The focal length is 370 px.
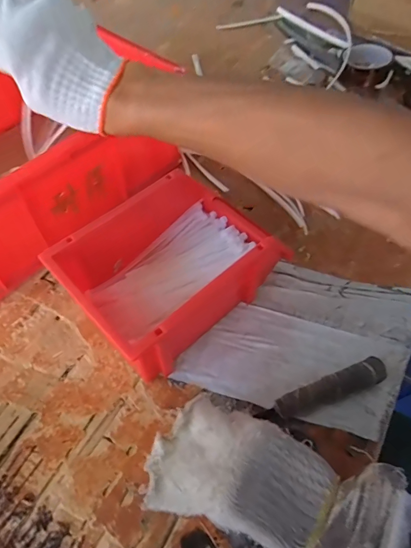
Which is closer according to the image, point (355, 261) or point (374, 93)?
point (355, 261)

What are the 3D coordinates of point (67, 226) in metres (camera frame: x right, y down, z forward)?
(-0.186, -0.063, 0.491)

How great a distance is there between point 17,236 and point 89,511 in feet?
1.02

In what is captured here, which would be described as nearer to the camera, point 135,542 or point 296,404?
point 135,542

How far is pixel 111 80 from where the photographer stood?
1.029ft

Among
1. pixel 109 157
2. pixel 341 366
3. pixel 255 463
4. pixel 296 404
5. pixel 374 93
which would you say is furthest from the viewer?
pixel 374 93

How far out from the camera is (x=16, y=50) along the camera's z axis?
28.8 centimetres

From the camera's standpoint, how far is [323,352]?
0.44 m

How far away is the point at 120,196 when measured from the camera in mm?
547

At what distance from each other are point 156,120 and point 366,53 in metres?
0.67

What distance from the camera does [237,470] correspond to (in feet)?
0.88

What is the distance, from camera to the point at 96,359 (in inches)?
16.72

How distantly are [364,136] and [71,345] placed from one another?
1.213 ft

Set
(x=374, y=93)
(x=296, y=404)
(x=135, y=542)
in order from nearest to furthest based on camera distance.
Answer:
(x=135, y=542) → (x=296, y=404) → (x=374, y=93)

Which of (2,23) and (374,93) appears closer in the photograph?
(2,23)

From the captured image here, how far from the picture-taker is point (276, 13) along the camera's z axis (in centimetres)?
95.5

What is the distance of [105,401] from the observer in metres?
0.40

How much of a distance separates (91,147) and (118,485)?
37.6 cm

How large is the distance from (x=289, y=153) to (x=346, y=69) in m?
0.61

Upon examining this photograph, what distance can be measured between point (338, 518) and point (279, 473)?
0.155ft

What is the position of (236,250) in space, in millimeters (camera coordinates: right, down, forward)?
(37, -28, 445)

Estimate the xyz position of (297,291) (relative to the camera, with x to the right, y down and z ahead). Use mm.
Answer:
(119, 25, 484)

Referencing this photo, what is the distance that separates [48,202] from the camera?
1.443 ft
